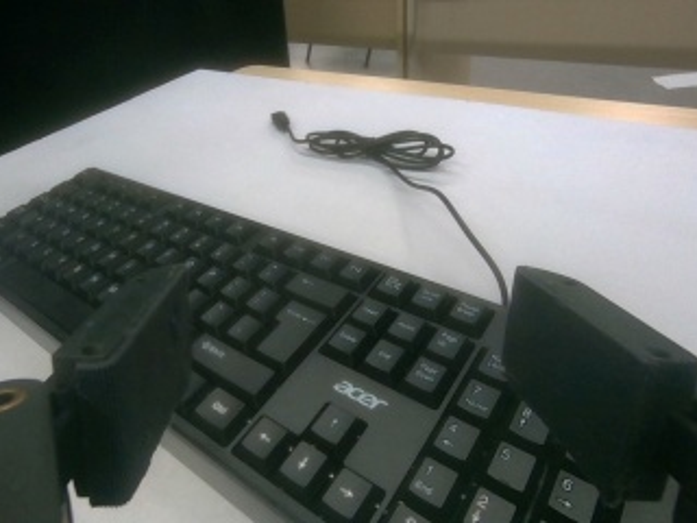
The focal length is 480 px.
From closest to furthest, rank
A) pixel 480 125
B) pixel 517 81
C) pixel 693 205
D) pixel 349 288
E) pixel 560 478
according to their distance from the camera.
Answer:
pixel 560 478 → pixel 349 288 → pixel 693 205 → pixel 480 125 → pixel 517 81

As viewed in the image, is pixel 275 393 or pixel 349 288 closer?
pixel 275 393

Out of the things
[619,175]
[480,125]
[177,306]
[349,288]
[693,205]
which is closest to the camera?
[177,306]

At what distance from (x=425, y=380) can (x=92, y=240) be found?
229mm

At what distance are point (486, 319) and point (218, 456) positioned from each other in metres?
0.127

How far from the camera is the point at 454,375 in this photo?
0.644ft

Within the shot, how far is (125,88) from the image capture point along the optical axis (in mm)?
692

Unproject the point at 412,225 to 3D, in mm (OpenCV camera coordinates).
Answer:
(41, -23, 315)

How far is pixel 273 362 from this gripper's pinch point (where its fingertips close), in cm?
10.7

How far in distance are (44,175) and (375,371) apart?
1.311 feet

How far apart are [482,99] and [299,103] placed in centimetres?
20.4

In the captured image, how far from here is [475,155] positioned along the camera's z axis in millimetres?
382

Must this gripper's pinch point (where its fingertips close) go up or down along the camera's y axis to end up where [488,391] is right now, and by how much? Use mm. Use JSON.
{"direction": "down", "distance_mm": 43}

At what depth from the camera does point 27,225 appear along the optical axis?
1.040 feet

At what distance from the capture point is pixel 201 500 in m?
0.180

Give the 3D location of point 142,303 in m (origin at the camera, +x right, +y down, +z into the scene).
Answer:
(-0.036, 0.008, 0.080)

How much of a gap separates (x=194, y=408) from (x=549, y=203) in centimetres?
25.4

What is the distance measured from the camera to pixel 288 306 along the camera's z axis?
0.232m

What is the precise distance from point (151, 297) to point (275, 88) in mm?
525

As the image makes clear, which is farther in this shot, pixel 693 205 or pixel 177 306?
pixel 693 205

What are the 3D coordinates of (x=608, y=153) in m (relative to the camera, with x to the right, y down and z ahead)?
(0.190, -0.079, 0.366)

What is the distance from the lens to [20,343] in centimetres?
25.3

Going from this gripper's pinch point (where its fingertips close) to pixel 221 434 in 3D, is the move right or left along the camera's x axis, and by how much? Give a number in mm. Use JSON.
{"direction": "left", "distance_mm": 48}

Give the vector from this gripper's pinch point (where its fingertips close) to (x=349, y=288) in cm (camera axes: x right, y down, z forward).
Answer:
(0.2, 0.7, 13.0)

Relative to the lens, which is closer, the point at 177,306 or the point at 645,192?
the point at 177,306

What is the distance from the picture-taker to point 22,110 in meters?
0.558

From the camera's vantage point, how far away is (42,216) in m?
0.325
